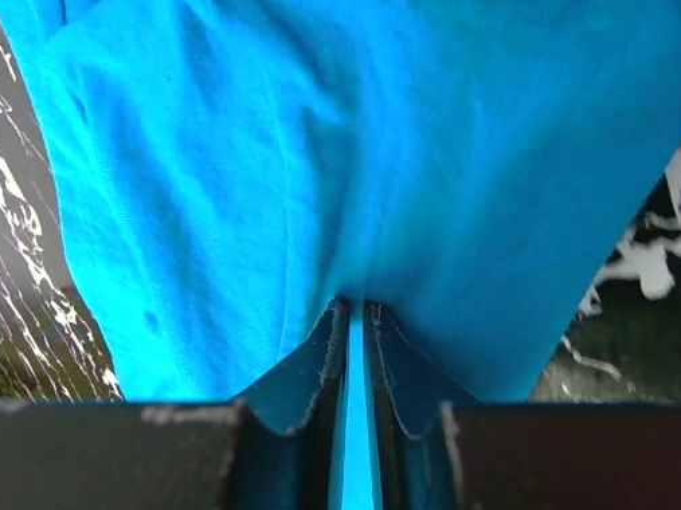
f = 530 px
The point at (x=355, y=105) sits 11.5 centimetres from the camera.
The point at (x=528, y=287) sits 11.3 centimetres from the camera.
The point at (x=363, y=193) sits 12.3 centimetres from the camera.
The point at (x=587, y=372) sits 11.8 centimetres from the camera.
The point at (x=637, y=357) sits 10.9 centimetres from the camera.
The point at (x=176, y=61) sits 13.9 centimetres from the camera.
